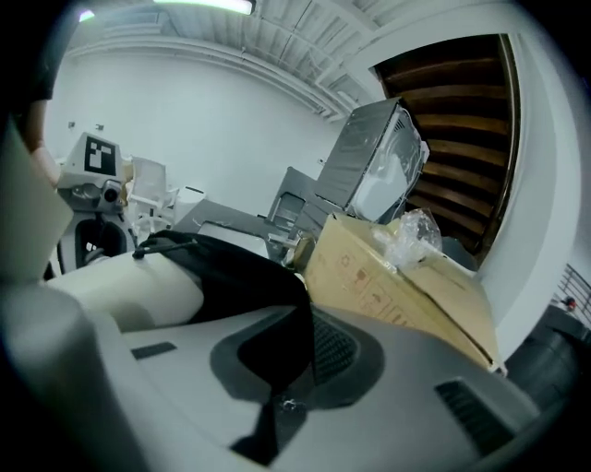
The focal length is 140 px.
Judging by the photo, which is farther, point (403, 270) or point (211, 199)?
point (211, 199)

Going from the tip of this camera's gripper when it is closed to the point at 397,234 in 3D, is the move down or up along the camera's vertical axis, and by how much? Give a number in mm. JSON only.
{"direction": "up", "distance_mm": 51}

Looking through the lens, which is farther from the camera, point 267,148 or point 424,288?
point 267,148

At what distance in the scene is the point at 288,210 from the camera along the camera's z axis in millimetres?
2631

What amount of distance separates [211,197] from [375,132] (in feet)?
7.860

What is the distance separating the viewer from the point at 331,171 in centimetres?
100.8

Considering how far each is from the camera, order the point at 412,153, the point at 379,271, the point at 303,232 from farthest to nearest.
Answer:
the point at 412,153
the point at 303,232
the point at 379,271

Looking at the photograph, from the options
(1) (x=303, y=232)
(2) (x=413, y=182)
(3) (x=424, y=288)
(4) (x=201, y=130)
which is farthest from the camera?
(4) (x=201, y=130)

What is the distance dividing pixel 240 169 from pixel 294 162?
958 mm

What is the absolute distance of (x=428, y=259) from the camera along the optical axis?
0.992ft

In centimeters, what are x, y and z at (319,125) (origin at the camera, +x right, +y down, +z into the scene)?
(36.5, -205.8, 224.2)

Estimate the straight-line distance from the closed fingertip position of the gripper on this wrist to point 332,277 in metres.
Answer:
0.296

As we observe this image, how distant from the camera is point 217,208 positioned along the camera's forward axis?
0.740 meters

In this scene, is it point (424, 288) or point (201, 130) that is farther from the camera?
point (201, 130)

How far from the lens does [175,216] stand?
1527 mm

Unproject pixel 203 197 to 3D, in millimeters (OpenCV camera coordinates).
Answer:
(-1466, -553, 1841)

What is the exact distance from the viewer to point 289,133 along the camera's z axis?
2130 millimetres

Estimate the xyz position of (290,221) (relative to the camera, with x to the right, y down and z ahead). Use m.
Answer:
(-0.183, -0.239, 2.704)

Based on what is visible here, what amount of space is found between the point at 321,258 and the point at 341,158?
2.773 ft

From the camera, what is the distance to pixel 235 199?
2257mm

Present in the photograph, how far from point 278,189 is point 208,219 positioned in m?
2.043

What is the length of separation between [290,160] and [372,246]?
248.4cm

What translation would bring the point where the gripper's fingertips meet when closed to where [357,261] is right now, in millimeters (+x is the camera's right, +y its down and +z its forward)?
(141, 11, 198)

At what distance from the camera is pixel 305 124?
84.65 inches

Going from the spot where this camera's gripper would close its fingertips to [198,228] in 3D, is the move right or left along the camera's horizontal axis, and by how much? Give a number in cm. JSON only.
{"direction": "left", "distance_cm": 40.5}

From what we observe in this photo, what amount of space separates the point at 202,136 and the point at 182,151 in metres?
0.399

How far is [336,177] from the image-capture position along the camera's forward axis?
0.940m
